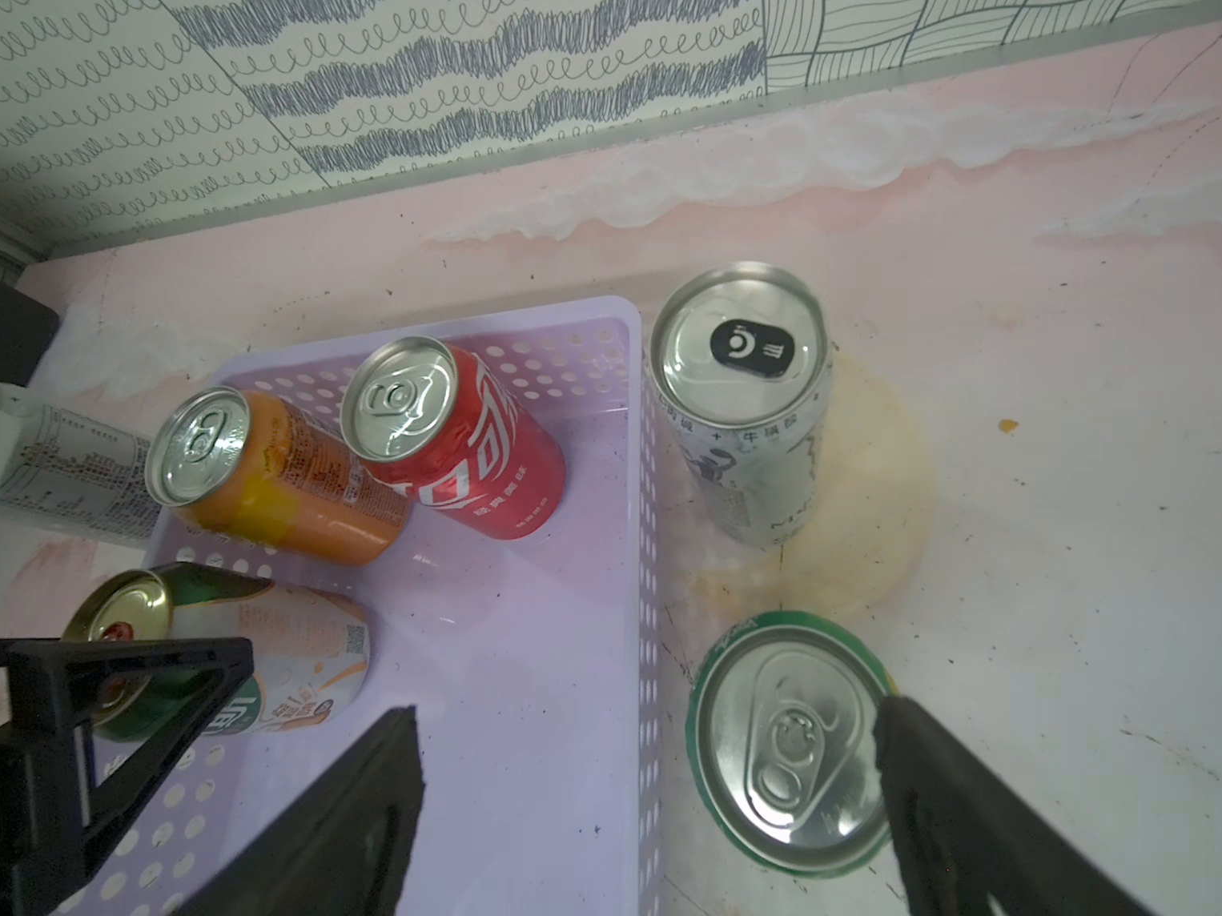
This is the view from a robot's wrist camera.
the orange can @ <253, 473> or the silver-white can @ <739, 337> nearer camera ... silver-white can
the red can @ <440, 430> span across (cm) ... 6.1
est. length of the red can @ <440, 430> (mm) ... 117
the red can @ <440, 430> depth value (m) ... 0.215
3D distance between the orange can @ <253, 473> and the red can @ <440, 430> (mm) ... 96
